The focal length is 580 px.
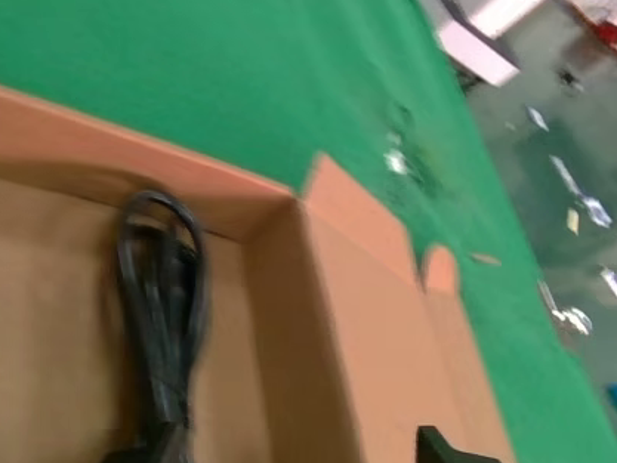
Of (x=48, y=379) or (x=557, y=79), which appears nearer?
(x=48, y=379)

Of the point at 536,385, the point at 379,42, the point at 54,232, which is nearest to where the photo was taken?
the point at 54,232

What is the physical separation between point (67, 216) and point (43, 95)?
7.4cm

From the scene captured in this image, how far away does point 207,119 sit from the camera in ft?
1.25

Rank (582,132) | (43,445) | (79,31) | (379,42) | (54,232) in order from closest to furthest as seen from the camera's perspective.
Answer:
(43,445) → (54,232) → (79,31) → (379,42) → (582,132)

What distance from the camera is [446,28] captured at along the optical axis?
9.085 ft

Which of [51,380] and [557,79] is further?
[557,79]

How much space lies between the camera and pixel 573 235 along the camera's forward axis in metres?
3.15

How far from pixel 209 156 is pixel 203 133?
0.055 ft

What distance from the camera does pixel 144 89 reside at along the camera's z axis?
1.154 ft

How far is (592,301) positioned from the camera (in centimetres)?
286.0

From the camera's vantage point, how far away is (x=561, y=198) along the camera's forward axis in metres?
3.34

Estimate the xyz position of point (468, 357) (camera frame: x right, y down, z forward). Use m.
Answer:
(0.120, 0.095, 0.450)

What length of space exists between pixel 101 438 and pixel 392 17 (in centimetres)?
65.8

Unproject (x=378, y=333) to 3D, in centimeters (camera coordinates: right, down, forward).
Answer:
(3.8, 5.7, 32.9)

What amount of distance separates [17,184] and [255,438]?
0.545 ft

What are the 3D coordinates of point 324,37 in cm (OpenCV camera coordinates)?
(1.6, -19.2, 57.3)

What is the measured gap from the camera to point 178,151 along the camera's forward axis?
0.27m

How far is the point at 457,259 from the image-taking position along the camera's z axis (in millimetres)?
521

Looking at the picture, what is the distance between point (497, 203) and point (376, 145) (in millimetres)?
196

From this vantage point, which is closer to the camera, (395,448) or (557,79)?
(395,448)

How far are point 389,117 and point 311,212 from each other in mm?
288

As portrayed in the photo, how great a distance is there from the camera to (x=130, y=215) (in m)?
0.27
